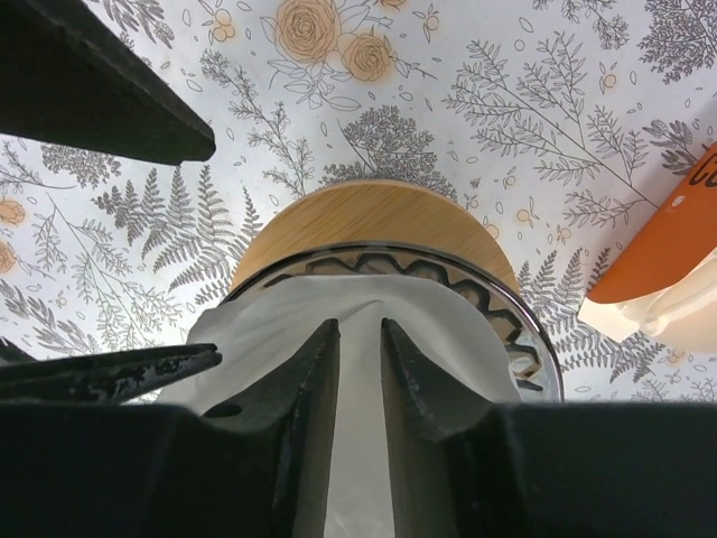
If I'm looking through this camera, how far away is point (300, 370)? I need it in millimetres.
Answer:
Roughly 98 millimeters.
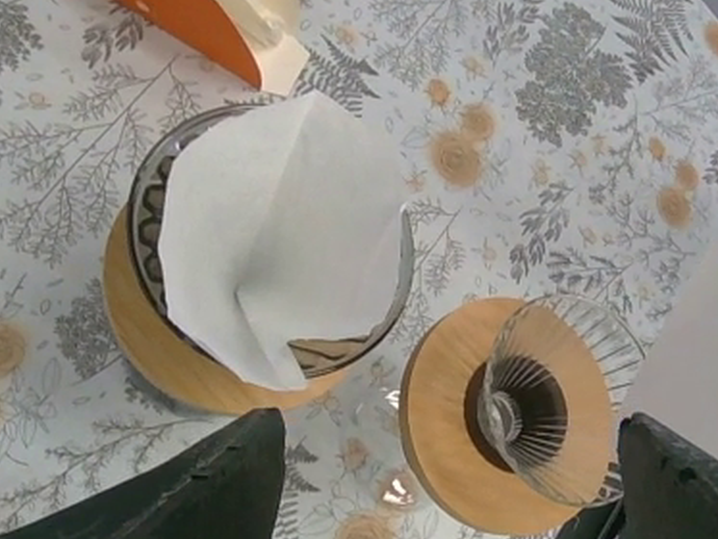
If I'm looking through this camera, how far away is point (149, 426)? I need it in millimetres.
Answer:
Roughly 445 millimeters.
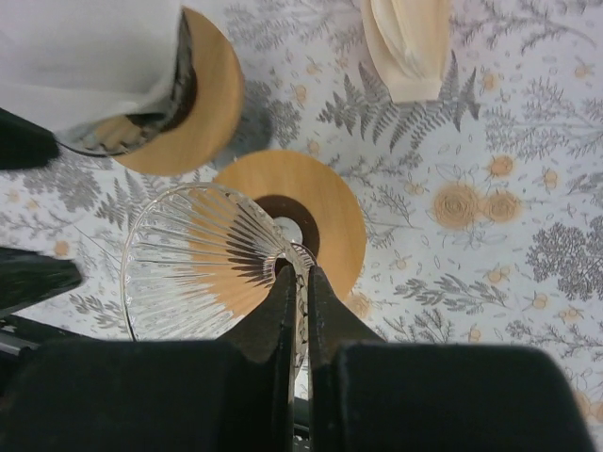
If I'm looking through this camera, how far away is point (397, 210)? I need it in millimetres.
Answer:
Roughly 372 millimeters.
